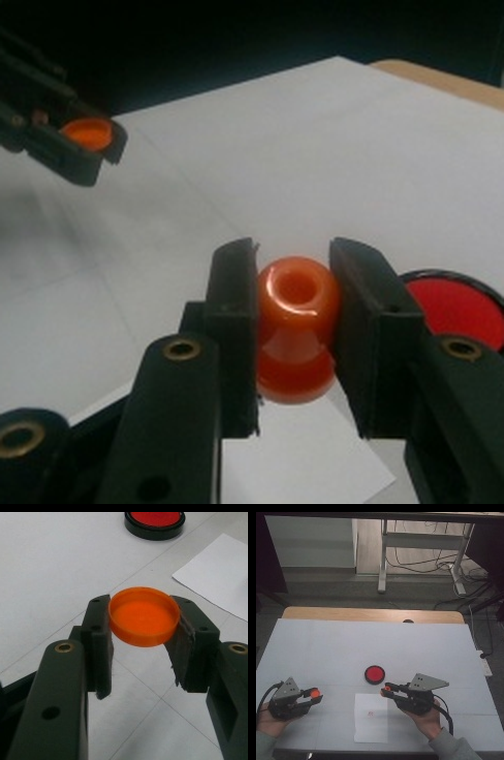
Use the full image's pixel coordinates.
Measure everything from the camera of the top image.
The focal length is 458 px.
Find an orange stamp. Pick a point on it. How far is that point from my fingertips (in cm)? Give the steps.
Where the fingertips would meet: pixel (289, 278), depth: about 11.2 cm
Orange stamp: pixel (297, 315), depth: about 8.2 cm
Forward = object depth - fingertip depth = 8.2 - 11.2 = -3.0 cm
Right of the fingertips: about -0.1 cm
Down from the fingertips: about 0.5 cm
Straight-line distance = sqrt(forward^2 + right^2 + down^2) = sqrt((-3.0)^2 + (-0.1)^2 + 0.5^2) = 3.0 cm
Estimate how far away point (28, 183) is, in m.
0.390
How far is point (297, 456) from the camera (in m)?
0.185
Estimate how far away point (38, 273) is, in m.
0.293
